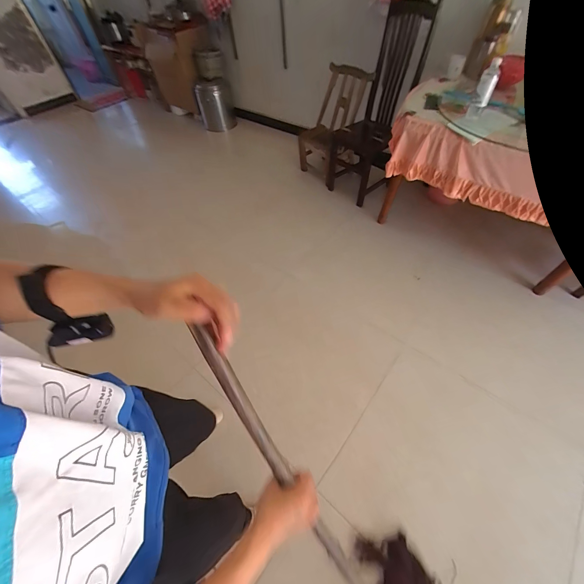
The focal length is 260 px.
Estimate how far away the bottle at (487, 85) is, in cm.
106.4
